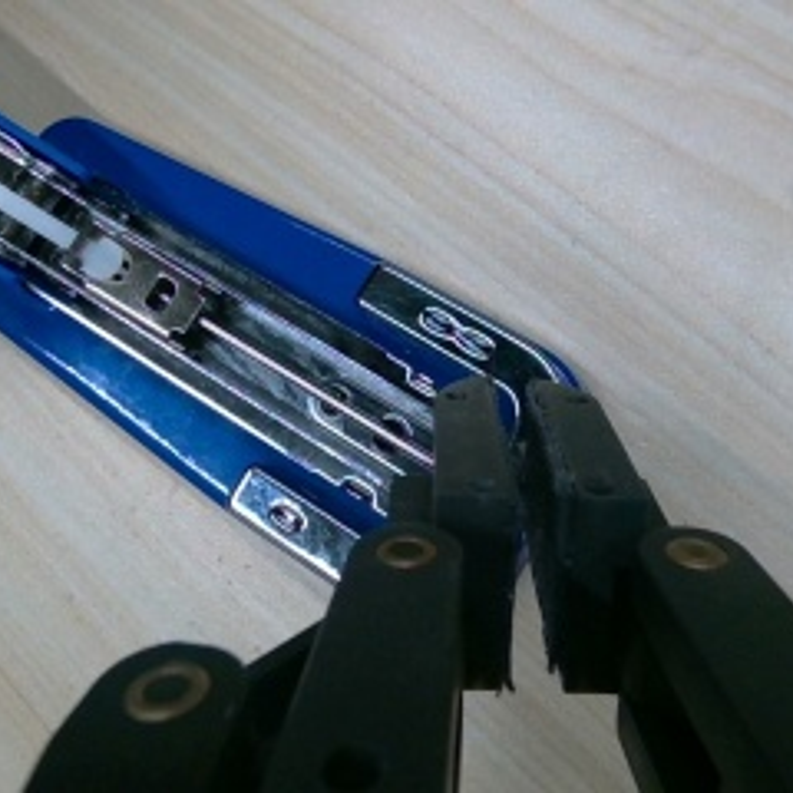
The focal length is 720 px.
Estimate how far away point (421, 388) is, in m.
0.138
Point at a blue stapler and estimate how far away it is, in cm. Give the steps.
Location: (256, 345)
Opposite edges: (57, 376), (177, 163)
Apparent span = sqrt((177 - 57)**2 + (376 - 163)**2) = 244 px
Real span ~ 5.3 cm
Distance = focal length * real span / apparent span = 720 * 5.3 / 244 = 15.6 cm
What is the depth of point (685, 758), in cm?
6.1
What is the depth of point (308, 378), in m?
0.145
